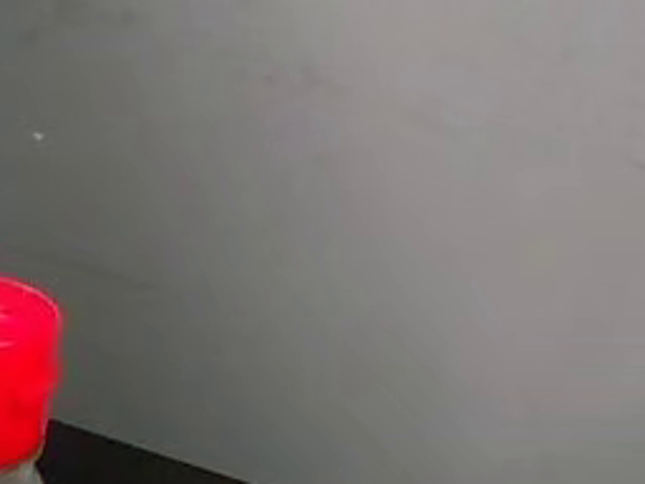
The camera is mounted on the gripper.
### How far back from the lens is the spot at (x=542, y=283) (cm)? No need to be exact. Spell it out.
Seventy-three centimetres.

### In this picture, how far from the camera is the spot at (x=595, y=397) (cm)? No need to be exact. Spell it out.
Seventy-four centimetres.

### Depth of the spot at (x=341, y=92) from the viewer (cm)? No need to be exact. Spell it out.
Seventy-one centimetres.

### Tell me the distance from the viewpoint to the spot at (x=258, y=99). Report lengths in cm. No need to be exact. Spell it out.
Seventy-three centimetres.

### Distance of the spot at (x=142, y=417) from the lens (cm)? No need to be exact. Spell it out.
Eighty-two centimetres.

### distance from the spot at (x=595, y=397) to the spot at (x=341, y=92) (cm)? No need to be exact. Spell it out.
Thirty centimetres.

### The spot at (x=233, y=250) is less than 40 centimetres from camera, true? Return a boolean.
False

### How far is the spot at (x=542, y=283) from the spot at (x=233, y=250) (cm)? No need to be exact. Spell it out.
Twenty-three centimetres.

